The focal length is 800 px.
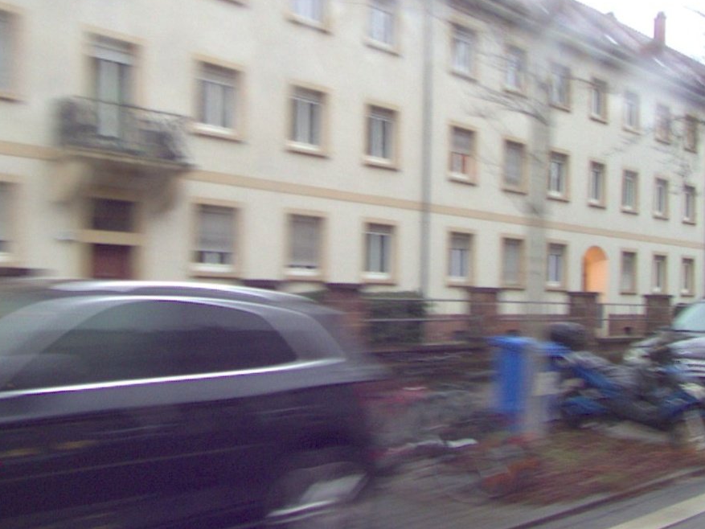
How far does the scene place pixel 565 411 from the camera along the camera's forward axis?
32.2ft

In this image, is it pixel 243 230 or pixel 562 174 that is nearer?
pixel 243 230

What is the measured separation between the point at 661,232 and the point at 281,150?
20292 millimetres

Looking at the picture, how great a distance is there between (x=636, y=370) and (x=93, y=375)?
7.24 m

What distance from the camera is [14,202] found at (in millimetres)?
14212

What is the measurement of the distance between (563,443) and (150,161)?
32.5ft

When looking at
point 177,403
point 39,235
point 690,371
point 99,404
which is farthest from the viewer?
point 39,235

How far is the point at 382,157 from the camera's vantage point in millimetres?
21844

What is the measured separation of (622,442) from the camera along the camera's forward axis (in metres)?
8.94

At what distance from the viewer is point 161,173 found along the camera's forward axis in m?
16.3

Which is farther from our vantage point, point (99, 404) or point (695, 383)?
point (695, 383)

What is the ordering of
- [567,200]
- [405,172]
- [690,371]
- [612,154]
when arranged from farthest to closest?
1. [612,154]
2. [567,200]
3. [405,172]
4. [690,371]

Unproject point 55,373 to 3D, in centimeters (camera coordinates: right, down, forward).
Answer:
(-144, 51, 371)

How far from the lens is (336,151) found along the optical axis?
20301 mm

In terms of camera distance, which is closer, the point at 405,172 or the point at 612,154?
the point at 405,172

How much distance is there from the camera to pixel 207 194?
17.4 meters

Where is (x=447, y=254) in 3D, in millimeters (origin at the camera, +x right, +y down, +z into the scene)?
(2657, -254, 23525)

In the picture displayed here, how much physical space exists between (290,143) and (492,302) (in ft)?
22.8

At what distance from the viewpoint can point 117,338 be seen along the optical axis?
3.95 m

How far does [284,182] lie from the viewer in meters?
19.0

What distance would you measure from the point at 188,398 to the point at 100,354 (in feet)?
1.65

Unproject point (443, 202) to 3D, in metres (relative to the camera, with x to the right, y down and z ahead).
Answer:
(2.53, -1.70, 23.42)

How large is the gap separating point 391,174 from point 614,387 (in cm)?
1307
